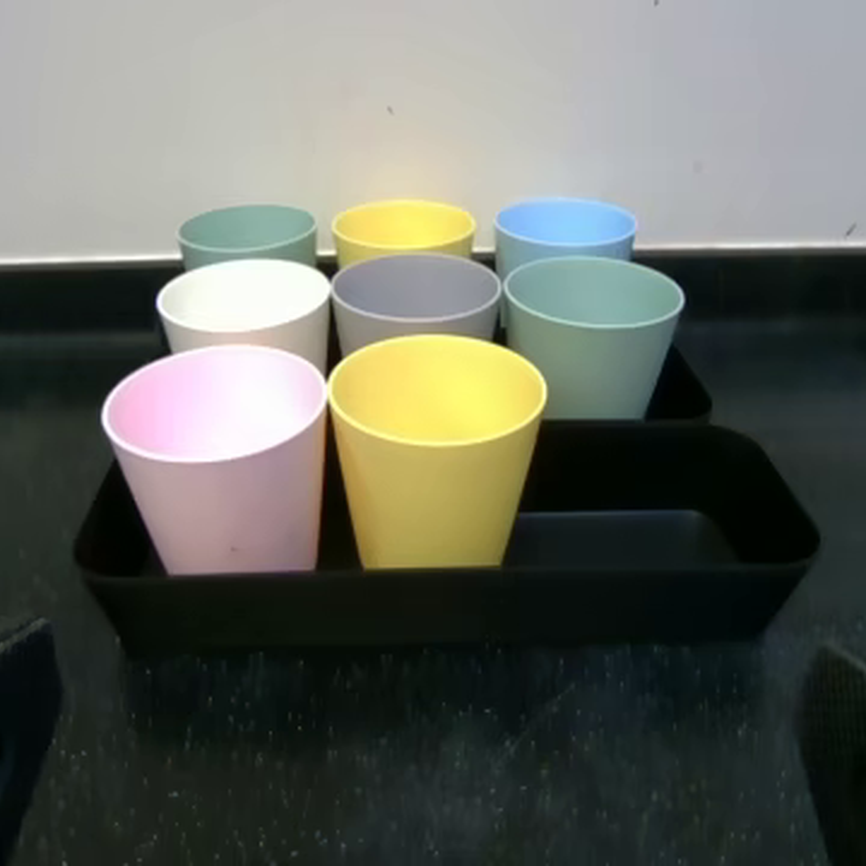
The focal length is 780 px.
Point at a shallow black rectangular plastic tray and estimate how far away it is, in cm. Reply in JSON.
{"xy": [662, 537], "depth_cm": 33.6}
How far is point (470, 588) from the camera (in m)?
0.272
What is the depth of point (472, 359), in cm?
29.8
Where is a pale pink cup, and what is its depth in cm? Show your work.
Location: (215, 412)
Edges: (214, 347), (214, 571)
Size in the image = 571 − 347 = 224 px
Real size ≈ 8.2 cm
Depth = focal length × real size / size in the image = 780 × 8.2 / 224 = 28.6 cm
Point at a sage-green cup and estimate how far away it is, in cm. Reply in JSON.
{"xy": [592, 304], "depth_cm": 36.7}
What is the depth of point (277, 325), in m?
0.315
